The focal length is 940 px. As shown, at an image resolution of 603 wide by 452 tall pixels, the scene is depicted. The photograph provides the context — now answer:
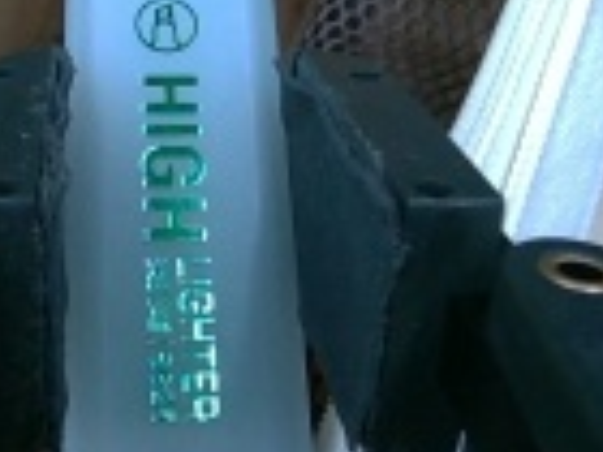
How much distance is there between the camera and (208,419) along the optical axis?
0.097 m

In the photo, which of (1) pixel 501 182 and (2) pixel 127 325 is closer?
(2) pixel 127 325

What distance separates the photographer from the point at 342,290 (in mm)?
93

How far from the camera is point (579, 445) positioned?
0.068m

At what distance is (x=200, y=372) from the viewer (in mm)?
98

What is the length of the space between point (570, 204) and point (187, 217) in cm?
6.2

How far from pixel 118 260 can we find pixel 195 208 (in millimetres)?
10

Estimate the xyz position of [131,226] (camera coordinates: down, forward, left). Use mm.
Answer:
(0, 100, 19)

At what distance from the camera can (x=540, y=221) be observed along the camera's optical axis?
0.134m

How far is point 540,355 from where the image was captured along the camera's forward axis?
74 millimetres

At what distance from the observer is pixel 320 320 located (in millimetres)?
99

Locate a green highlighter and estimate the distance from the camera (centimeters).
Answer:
[174, 170], 10.4 centimeters

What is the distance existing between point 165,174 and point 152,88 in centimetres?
1.2

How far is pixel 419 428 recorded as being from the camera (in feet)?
0.299

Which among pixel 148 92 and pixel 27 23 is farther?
pixel 27 23

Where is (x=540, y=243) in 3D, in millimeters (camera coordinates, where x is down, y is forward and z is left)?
(1, 87, -20)
